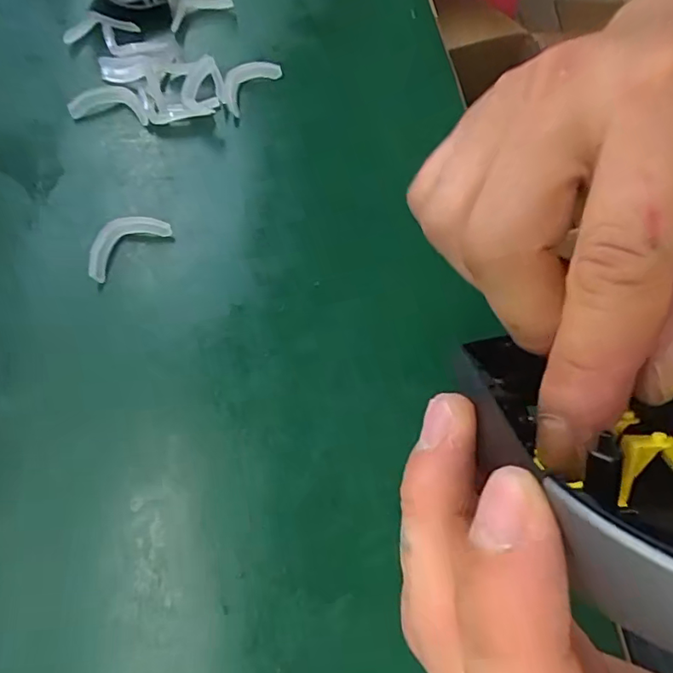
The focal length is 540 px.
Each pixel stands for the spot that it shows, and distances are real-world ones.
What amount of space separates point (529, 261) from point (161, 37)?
0.313m

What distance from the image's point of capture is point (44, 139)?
317 millimetres

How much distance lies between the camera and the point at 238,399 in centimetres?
25.3

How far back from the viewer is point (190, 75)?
337 millimetres

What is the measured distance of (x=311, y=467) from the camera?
0.239 metres

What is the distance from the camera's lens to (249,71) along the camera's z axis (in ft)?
1.094

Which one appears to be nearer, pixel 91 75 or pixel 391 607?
pixel 391 607

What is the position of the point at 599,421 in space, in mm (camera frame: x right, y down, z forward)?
(62, 20, 128)

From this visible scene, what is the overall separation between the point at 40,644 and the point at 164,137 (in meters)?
0.724

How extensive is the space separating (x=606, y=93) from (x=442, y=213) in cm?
4.9

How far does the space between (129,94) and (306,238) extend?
14.3 centimetres

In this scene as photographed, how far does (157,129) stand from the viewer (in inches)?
12.49

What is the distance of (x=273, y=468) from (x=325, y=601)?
0.058 meters

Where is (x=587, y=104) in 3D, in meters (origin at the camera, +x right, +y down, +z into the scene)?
(0.063, -0.058, 0.136)

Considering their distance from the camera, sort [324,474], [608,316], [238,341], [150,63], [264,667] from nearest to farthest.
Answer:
[608,316]
[264,667]
[324,474]
[238,341]
[150,63]

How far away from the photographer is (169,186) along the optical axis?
0.986 feet

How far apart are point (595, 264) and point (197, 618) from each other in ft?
0.625

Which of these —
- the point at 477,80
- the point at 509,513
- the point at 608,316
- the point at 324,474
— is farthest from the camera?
the point at 477,80

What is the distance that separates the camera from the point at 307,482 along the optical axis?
237 millimetres

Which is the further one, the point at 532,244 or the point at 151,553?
the point at 151,553

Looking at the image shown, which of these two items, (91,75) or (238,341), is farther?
(91,75)

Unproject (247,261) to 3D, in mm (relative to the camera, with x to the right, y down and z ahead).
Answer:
(-47, -39, 283)

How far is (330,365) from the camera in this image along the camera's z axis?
26.1 centimetres
